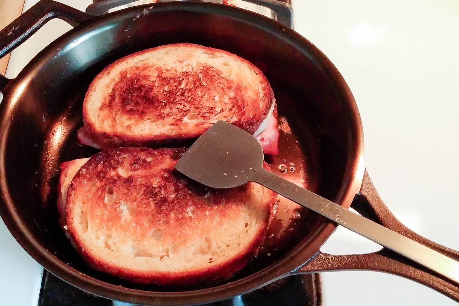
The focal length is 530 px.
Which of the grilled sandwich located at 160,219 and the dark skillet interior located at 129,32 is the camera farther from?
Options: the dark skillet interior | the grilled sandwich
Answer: the dark skillet interior
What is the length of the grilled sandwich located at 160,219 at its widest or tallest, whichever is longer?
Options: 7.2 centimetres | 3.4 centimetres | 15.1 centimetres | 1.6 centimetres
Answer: 15.1 centimetres
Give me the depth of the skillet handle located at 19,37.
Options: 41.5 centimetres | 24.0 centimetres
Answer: 41.5 centimetres
